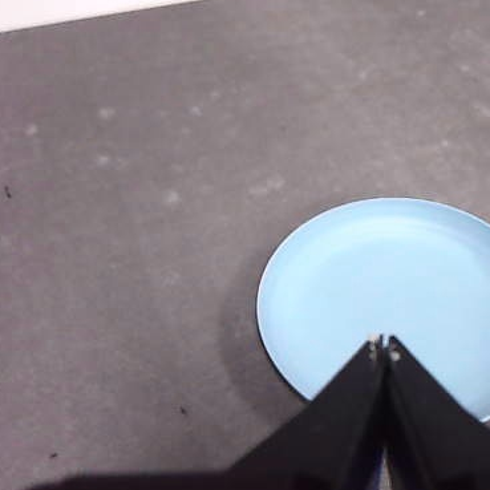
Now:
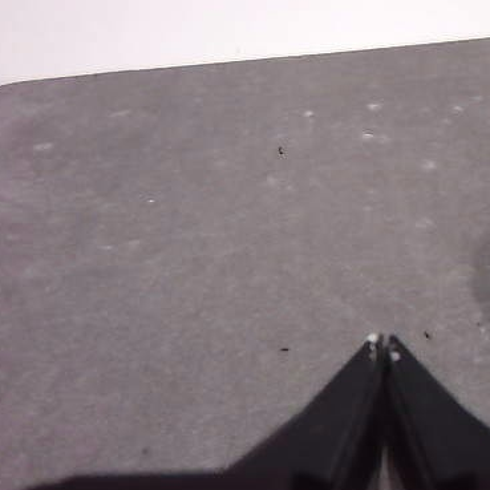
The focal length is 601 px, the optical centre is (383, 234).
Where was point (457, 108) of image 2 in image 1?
[195, 110]
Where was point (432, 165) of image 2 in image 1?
[175, 197]
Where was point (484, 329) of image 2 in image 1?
[231, 394]
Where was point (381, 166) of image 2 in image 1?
[123, 204]
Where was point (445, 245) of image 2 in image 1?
[194, 301]
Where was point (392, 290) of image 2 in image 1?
[148, 366]
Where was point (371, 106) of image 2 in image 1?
[103, 114]
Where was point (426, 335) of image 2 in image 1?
[182, 410]
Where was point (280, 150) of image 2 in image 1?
[7, 192]
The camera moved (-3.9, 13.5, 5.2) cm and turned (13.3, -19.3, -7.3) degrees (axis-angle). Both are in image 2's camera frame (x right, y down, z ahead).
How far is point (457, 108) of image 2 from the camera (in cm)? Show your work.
Match in image 1: (195, 110)
Lens distortion: small
With the camera's turn undone = (195, 110) rotated by (-13.3, 19.3, 7.3) degrees = (413, 246)
Parallax in y = 246 - 108 = 138 px
Pixels from centre = 246 - 234 = 12 px
Depth = (focal length * move down - pixels from centre * move ahead) / parallax = (601 * 13.5 - 12 * 5.2) / 138 = (8113.5 - 62.4) / 138 = 8051.1 / 138 = 58.3 cm
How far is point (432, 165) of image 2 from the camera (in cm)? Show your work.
Match in image 1: (175, 197)
Lens distortion: small
With the camera's turn undone = (175, 197) rotated by (-13.3, 19.3, 7.3) degrees = (382, 324)
Parallax in y = 324 - 165 = 159 px
Pixels from centre = 324 - 234 = 90 px
Depth = (focal length * move down - pixels from centre * move ahead) / parallax = (601 * 13.5 - 90 * 5.2) / 159 = (8113.5 - 468) / 159 = 7645.5 / 159 = 48.1 cm
